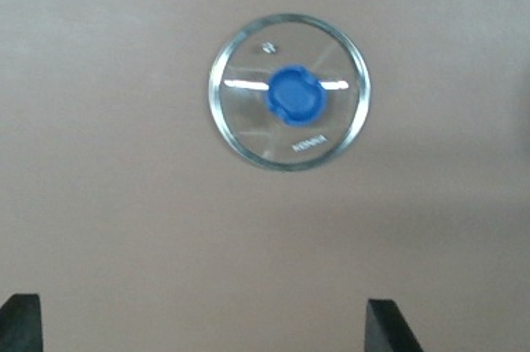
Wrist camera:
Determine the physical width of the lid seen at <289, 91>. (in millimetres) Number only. 176
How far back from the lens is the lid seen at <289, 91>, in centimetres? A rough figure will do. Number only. 55
